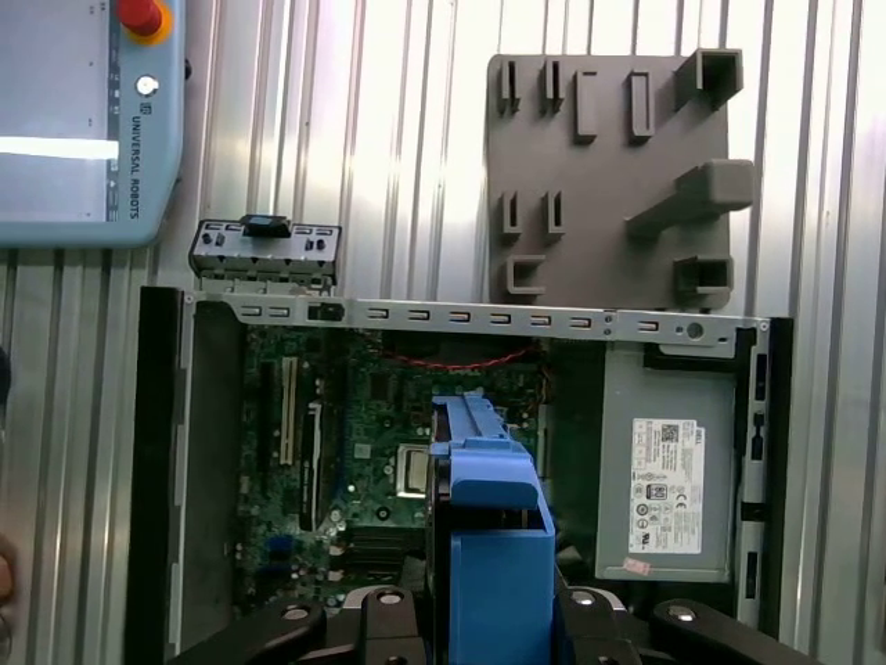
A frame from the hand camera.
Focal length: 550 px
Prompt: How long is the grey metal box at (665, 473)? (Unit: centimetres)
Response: 12.1

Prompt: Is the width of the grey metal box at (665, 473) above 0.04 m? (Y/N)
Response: Y

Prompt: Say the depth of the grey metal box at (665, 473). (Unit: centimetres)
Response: 31.5

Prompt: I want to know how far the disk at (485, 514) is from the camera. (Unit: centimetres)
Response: 11.0

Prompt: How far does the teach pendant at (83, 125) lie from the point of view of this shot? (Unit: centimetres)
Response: 42.9

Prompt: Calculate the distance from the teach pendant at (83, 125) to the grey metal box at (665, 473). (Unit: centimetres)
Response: 49.5

